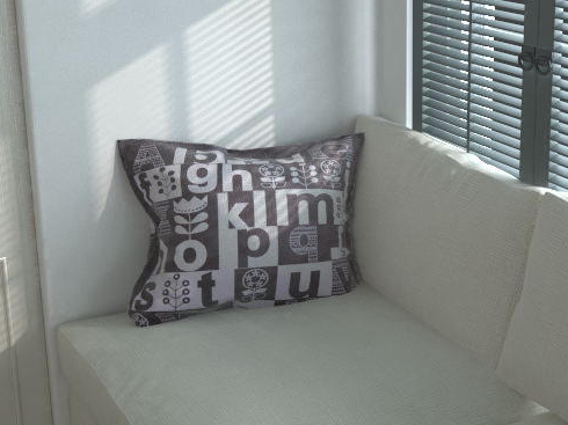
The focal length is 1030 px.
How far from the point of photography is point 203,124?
2.23m

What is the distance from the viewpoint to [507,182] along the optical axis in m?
1.89

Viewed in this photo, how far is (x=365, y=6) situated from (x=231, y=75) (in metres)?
0.36

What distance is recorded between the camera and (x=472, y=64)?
6.58 feet

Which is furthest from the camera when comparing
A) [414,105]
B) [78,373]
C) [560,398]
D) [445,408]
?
[414,105]

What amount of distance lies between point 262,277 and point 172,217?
220mm

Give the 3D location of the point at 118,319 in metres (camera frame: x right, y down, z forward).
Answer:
(-0.33, 0.22, 2.18)

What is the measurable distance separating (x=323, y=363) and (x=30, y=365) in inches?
27.6

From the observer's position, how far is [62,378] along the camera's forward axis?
7.43 feet

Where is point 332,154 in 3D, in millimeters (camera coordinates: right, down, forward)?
(105, -126, 2242)

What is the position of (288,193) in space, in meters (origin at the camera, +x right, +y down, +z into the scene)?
(0.01, -0.04, 2.16)

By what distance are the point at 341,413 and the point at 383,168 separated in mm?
642

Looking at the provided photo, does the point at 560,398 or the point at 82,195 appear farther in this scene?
the point at 82,195

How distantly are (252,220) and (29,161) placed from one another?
461mm

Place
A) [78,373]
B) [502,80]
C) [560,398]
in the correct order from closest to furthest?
[560,398] < [502,80] < [78,373]

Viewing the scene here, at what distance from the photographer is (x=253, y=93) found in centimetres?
226

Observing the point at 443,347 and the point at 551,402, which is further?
the point at 443,347

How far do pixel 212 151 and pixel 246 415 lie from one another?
2.14 feet

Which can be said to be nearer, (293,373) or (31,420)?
(293,373)

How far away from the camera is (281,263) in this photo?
7.02 ft

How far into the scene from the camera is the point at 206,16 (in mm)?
2162

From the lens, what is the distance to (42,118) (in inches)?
82.1

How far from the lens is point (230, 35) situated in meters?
2.20
